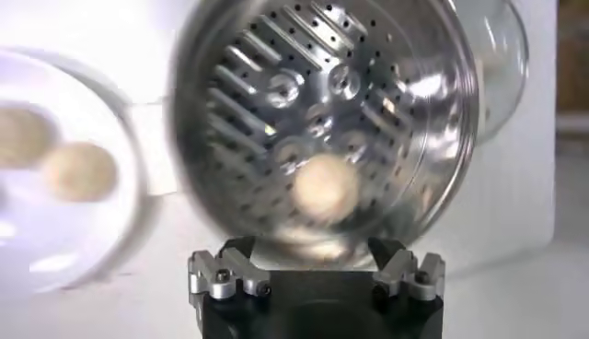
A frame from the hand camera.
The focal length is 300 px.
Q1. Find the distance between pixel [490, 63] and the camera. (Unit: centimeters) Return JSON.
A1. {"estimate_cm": 56.5}

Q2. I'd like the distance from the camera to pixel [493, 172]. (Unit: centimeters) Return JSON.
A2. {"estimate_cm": 60.2}

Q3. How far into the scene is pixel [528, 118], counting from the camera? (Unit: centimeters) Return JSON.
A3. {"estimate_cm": 60.3}

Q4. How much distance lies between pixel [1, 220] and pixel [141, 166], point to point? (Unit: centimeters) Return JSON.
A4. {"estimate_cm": 20.1}

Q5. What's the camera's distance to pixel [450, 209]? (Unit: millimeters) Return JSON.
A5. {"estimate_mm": 593}

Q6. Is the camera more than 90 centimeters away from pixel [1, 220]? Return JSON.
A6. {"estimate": false}

